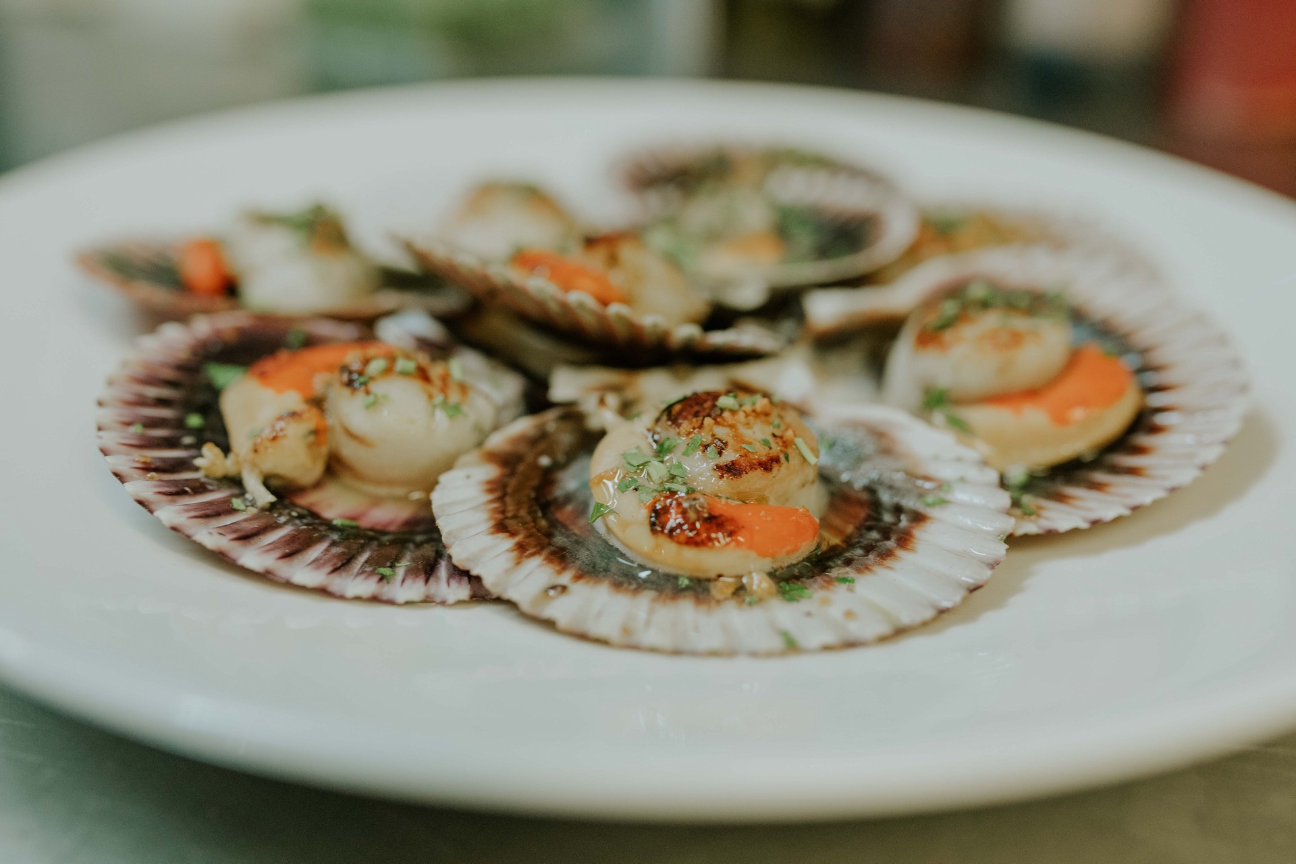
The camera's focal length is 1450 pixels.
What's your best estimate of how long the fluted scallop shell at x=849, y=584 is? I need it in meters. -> 0.076 meters.
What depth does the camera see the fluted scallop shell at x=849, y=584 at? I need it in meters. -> 0.193 meters.
